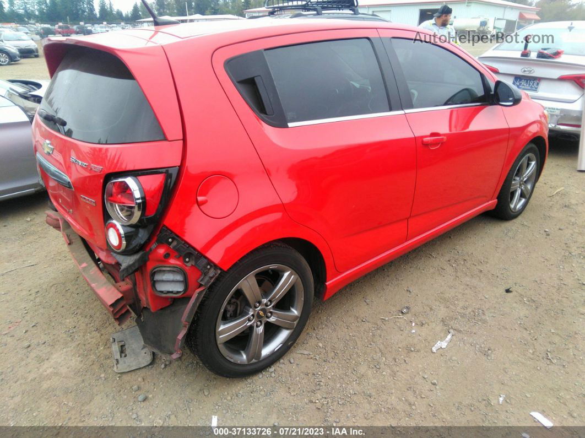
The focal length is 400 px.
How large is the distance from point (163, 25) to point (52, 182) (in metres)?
1.12

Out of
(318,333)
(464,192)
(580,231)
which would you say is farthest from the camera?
(580,231)

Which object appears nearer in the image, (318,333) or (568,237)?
(318,333)

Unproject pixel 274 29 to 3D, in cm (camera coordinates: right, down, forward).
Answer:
(-9, -100, 210)

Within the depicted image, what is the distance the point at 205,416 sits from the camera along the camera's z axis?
2057 mm

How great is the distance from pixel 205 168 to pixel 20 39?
28915mm

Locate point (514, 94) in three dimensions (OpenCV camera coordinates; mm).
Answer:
(1723, -968, 3100)

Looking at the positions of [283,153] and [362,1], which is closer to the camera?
[283,153]

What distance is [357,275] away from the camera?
262 centimetres

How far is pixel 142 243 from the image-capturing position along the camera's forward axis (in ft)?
5.78

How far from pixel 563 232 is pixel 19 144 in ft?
17.3

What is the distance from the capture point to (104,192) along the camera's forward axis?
1.77 meters

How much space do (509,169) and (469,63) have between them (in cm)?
103

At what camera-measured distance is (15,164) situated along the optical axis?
153 inches

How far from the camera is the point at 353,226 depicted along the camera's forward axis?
94.7 inches

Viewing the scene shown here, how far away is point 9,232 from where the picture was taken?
3.81 meters

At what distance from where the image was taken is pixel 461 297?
290 centimetres

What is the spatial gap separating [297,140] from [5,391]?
2.08 meters

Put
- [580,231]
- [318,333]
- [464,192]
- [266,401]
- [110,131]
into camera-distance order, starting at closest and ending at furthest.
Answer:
[110,131] < [266,401] < [318,333] < [464,192] < [580,231]

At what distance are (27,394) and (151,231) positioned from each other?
128cm

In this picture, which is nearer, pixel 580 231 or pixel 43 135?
pixel 43 135

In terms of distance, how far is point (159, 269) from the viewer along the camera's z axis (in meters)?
1.81

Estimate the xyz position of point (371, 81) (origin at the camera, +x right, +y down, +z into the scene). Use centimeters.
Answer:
(48, -84, 243)
